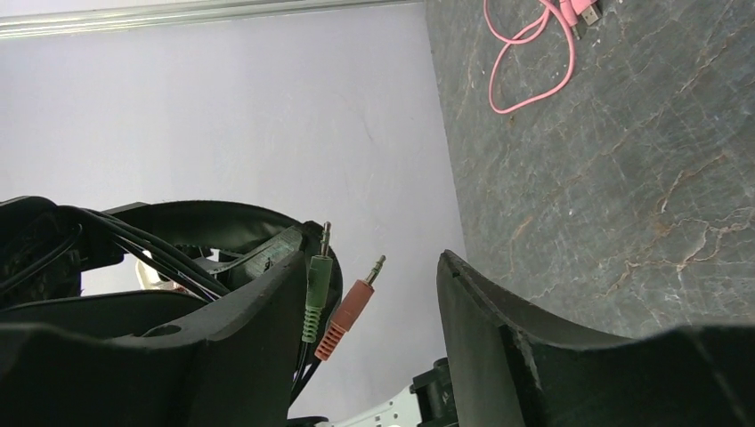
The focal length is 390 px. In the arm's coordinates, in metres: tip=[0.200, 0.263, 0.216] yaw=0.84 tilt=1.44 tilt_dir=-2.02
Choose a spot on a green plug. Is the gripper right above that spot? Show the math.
Green plug: at (320, 262)
Spot straight below the gripper: (371, 257)
Offset right in the image ≈ -0.002 m
Offset up in the image ≈ -0.006 m
Image right, in the arm's axes = (cos(yaw), sin(yaw)) = (cos(0.84), sin(0.84)) = (0.667, 0.745)
Image up, in the arm's axes = (-sin(yaw), cos(yaw)) = (-0.745, 0.667)
Move = offset right * image right + offset up * image up = -0.002 * (0.667, 0.745) + (-0.006) * (-0.745, 0.667) = (0.003, -0.005) m
New position = tip + move = (0.200, 0.263) + (0.003, -0.005) = (0.203, 0.258) m
Length of the move = sqrt(0.003^2 + (-0.005)^2) = 0.006 m
Lined up (within 0.02 m)? 0.006 < 0.02, so yes
